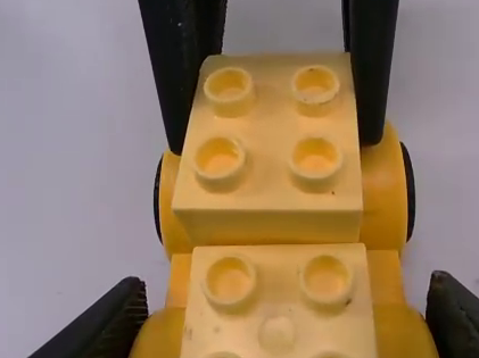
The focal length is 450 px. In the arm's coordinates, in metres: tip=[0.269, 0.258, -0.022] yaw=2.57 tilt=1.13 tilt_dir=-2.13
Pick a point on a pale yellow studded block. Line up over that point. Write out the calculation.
Pale yellow studded block: at (269, 150)
Going straight down, the gripper lands at: (284, 301)
Gap right in the picture ≈ -0.001 m
Gap up in the picture ≈ 0.016 m
Picture right, in the arm's axes = (cos(yaw), sin(yaw)) = (cos(2.57), sin(2.57)) = (-0.841, 0.541)
Picture up, in the arm's axes = (-sin(yaw), cos(yaw)) = (-0.541, -0.841)
Move = gap right * picture right + gap up * picture up = -0.001 * (-0.841, 0.541) + 0.016 * (-0.541, -0.841) = (-0.008, -0.014) m
New position = tip + move = (0.269, 0.258) + (-0.008, -0.014) = (0.261, 0.244) m
Length of the move = sqrt((-0.008)^2 + (-0.014)^2) = 0.016 m
Already lined up (within 0.02 m)? 0.016 < 0.02, so yes
